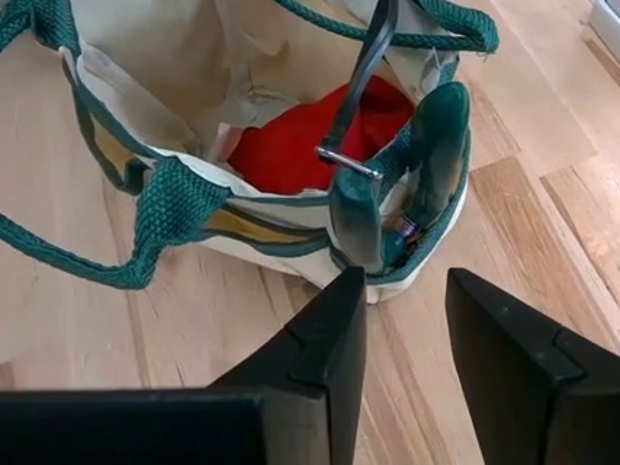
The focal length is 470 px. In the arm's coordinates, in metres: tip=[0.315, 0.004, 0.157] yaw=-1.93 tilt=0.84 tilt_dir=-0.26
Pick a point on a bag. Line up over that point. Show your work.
Bag: at (206, 31)
Going straight down, the gripper lands at: (422, 379)
Offset right in the picture ≈ -0.104 m
Offset up in the picture ≈ 0.163 m
Picture right, in the arm's axes = (cos(yaw), sin(yaw)) = (cos(-1.93), sin(-1.93)) = (-0.352, -0.936)
Picture up, in the arm's axes = (-sin(yaw), cos(yaw)) = (0.936, -0.352)
Move = offset right · picture right + offset up · picture up = -0.104 · (-0.352, -0.936) + 0.163 · (0.936, -0.352) = (0.189, 0.040) m
New position = tip + move = (0.315, 0.004) + (0.189, 0.040) = (0.504, 0.044) m
Distance to move = √(0.189² + 0.040²) = 0.193 m
Lined up before the move (within 0.02 m)? 0.193 ≥ 0.02, so no
